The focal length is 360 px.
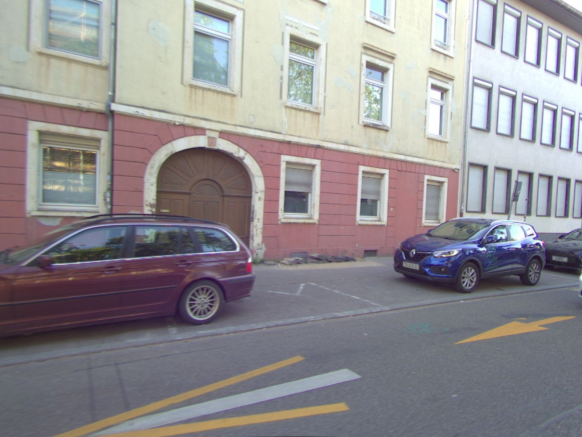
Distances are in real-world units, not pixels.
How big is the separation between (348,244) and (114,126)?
7574mm

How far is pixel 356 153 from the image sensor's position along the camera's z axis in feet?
39.1

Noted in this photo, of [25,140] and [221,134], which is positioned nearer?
[25,140]

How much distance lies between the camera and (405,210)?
1338 centimetres

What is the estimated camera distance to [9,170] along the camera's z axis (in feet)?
24.2

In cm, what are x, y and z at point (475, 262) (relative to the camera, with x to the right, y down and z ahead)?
(422, 96, 809)

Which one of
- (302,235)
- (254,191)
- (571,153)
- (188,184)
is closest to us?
(188,184)

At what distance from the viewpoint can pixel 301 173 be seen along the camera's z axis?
11136mm

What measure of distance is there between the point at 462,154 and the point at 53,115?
14.2m

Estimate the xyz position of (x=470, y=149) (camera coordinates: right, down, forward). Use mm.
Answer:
(7634, -2801, 15165)

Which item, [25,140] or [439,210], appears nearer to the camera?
[25,140]

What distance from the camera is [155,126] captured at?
860 cm

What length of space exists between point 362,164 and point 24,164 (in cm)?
923

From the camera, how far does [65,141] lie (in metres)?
8.02

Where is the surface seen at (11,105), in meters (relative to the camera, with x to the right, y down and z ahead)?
(-5.61, -2.18, 7.29)

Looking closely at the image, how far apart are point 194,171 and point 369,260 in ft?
19.2

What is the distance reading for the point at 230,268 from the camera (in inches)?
210

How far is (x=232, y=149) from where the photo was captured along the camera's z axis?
9628mm

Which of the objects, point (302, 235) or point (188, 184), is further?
point (302, 235)

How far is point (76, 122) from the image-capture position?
7898mm

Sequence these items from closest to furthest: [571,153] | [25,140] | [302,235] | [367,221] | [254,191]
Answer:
1. [25,140]
2. [254,191]
3. [302,235]
4. [367,221]
5. [571,153]

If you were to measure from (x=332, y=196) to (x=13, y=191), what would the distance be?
8106 millimetres

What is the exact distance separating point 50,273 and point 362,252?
387 inches
